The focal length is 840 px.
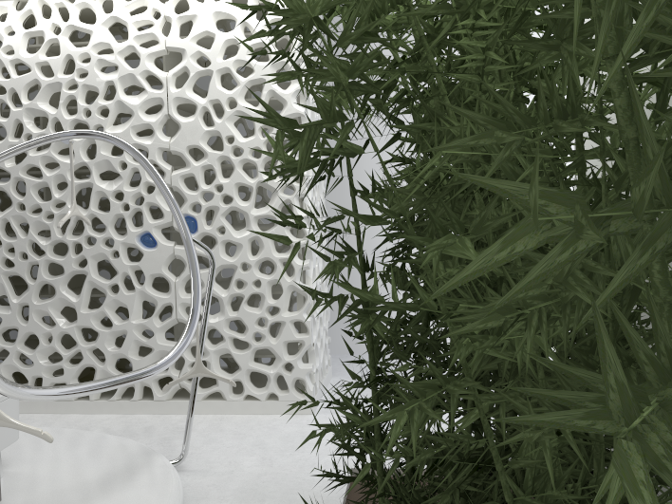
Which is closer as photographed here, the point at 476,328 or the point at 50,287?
the point at 476,328

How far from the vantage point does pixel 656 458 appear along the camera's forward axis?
0.66 meters

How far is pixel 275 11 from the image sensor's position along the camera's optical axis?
1424 mm

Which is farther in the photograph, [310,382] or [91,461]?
[310,382]

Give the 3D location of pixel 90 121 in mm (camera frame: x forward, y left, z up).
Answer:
(6161, 1810, 959)

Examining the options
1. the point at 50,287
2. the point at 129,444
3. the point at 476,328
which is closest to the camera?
the point at 476,328

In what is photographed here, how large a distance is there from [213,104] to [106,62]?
0.84m

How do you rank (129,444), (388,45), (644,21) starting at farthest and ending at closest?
(129,444) → (388,45) → (644,21)

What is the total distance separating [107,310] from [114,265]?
35cm

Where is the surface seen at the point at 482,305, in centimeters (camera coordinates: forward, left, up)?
(166, -29, -10)

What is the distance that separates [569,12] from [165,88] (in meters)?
5.44

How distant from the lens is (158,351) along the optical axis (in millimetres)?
6240

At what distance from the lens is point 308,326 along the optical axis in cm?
611

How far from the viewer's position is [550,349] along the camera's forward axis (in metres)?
1.13

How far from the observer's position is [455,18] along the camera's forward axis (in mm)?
1949

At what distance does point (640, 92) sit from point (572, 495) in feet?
2.66

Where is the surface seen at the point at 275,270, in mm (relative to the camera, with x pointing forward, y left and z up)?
(6116, 439, -138)

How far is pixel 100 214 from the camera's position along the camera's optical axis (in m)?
6.21

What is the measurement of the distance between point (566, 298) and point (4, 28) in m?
6.11

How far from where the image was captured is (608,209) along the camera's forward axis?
63 cm

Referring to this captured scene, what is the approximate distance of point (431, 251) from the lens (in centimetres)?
112

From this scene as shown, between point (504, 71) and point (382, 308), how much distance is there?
107cm

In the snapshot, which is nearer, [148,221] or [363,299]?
[363,299]
